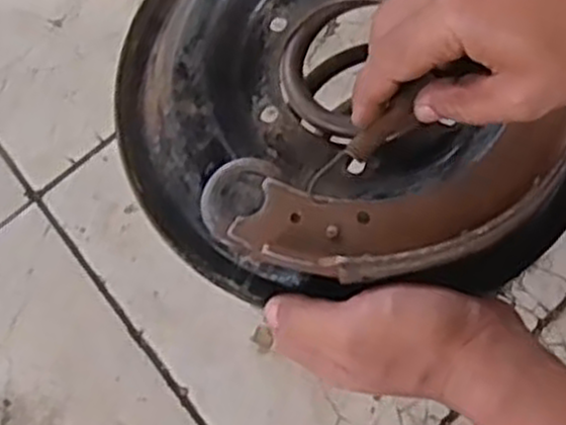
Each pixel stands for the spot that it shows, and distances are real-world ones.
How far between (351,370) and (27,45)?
0.621 m

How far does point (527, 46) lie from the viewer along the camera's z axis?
299 millimetres

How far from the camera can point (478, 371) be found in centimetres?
33.5

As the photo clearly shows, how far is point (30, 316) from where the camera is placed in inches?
29.59

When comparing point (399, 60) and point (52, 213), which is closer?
point (399, 60)

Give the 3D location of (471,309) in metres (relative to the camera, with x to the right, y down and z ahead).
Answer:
(0.084, 0.042, 0.355)

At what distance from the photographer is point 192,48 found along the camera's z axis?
44.2cm

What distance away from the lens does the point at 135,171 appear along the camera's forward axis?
45.4 centimetres

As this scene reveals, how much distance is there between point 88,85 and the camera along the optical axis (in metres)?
0.822

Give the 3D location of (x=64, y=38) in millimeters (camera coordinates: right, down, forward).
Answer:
(-227, -183, 845)

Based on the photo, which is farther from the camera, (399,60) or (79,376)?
(79,376)

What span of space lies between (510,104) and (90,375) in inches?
20.03

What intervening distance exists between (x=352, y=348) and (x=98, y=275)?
1.453 ft

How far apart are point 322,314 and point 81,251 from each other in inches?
17.54

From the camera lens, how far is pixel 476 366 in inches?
13.24

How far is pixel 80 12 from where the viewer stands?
0.853m

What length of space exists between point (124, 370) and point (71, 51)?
13.09 inches

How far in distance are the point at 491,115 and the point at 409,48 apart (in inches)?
1.87

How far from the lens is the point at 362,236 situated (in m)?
0.383

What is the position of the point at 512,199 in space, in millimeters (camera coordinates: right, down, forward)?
(112, -6, 380)
